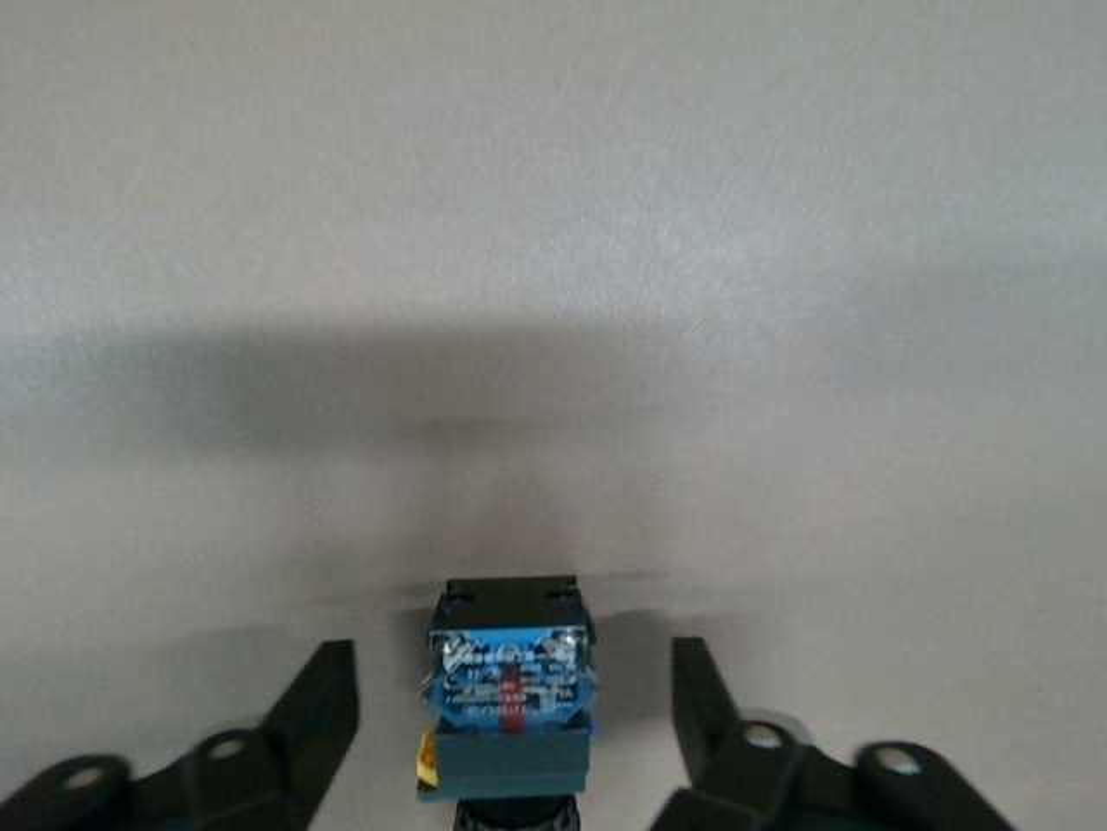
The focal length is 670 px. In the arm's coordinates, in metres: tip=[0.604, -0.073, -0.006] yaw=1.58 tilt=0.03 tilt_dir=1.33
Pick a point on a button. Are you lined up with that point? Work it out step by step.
Button: pixel (505, 684)
Where the gripper would land: (513, 662)
Error right in the picture ≈ -0.001 m
Error up in the picture ≈ 0.010 m (measured in the arm's xy plane; from this camera angle, the point appears below the landing spot)
Picture right, in the arm's axes = (cos(yaw), sin(yaw)) = (cos(1.58), sin(1.58)) = (-0.009, 1.000)
Picture up, in the arm's axes = (-sin(yaw), cos(yaw)) = (-1.000, -0.009)
Move = error right × picture right + error up × picture up = -0.001 × (-0.009, 1.000) + 0.010 × (-1.000, -0.009) = (-0.010, -0.001) m
Goal = tip + move = (0.604, -0.073) + (-0.010, -0.001) = (0.594, -0.074) m
Length of the move = √((-0.010)² + (-0.001)²) = 0.010 m
Lined up (within 0.02 m)? 0.010 < 0.02, so yes
